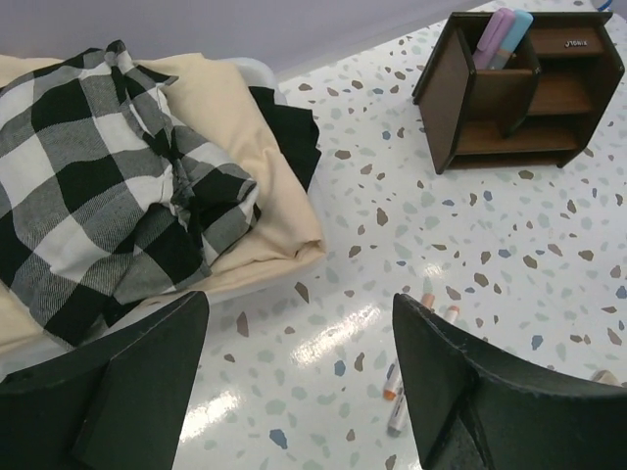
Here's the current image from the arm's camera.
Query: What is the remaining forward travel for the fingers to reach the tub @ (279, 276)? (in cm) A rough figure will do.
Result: The tub @ (279, 276): 11 centimeters.
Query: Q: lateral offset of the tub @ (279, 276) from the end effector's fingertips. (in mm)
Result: Close to 24 millimeters to the left.
